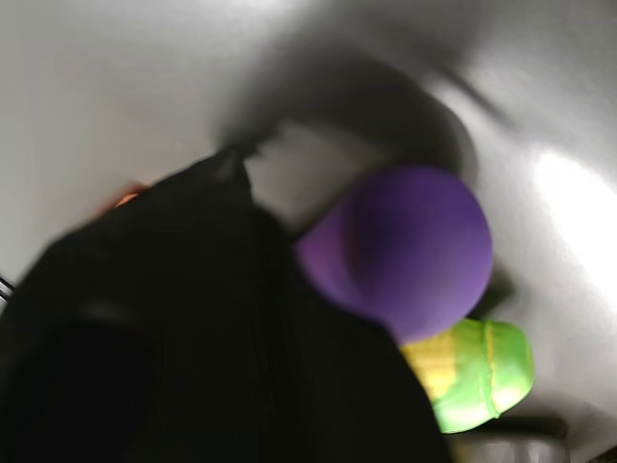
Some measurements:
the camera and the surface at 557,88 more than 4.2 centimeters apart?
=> yes
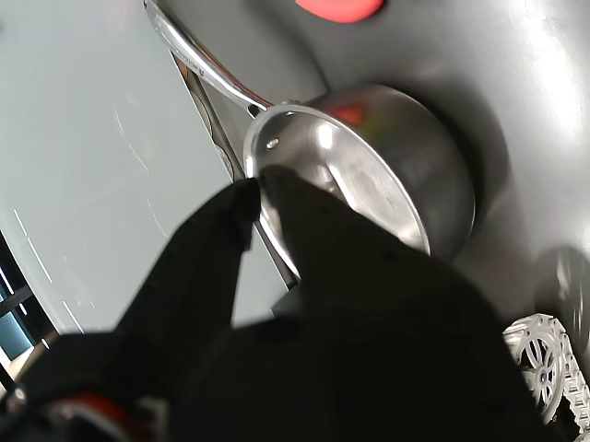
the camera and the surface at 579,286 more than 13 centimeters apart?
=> yes
